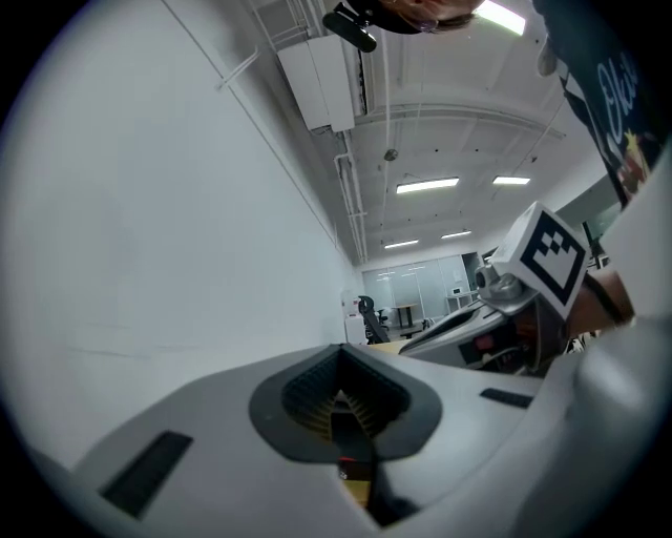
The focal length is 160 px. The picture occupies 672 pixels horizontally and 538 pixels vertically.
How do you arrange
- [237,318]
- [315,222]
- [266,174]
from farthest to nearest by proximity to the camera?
[315,222]
[266,174]
[237,318]

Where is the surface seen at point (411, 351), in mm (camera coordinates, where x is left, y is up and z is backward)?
(-71, -79, -133)

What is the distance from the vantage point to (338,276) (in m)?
2.42

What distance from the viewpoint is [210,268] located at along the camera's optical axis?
0.41 m

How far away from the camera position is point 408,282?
5.21 metres

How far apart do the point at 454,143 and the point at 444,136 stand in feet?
1.02

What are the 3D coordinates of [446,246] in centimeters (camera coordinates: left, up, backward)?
(-399.5, 79.6, -507.2)

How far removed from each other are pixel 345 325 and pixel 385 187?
2250 millimetres

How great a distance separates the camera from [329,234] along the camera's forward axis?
223.4 cm

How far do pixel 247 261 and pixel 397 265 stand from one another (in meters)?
5.36

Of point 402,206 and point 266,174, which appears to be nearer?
point 266,174

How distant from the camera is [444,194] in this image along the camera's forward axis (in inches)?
139.12

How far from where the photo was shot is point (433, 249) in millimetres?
5166

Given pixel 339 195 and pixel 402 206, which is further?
pixel 402 206

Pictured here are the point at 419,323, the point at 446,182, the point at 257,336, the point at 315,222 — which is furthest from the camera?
the point at 419,323

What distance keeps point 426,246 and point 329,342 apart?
17.276 feet

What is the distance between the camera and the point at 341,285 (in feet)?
8.42

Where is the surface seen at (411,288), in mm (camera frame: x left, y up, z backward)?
(-2560, -699, -5157)

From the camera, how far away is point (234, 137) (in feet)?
1.69

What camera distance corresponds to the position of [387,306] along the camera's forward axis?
5.20 metres

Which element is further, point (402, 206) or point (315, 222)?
point (402, 206)

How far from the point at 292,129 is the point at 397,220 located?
13.524ft

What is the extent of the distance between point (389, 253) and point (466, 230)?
2.85 metres
